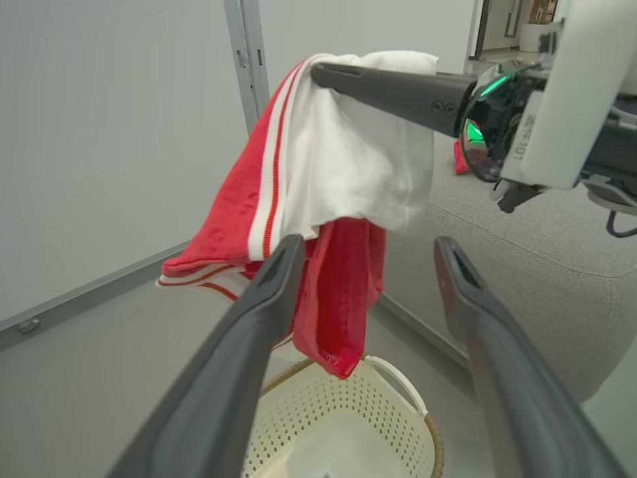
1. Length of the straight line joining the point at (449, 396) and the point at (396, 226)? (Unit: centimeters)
roughly 54.2 centimeters
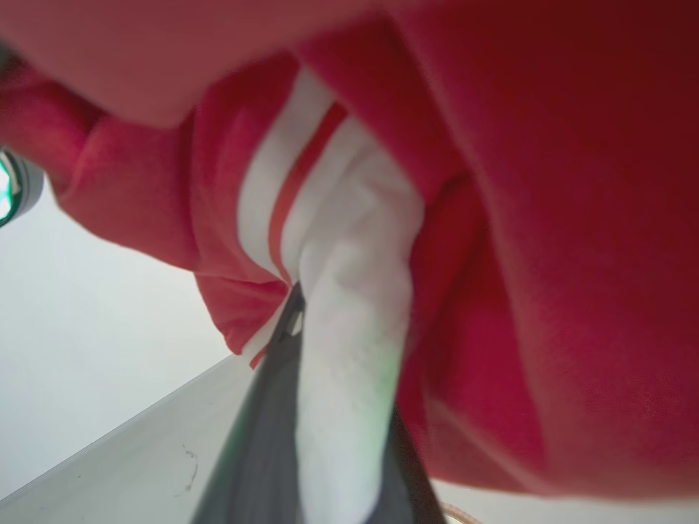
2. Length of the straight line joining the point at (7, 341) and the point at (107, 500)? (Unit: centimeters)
roughly 31.8 centimeters
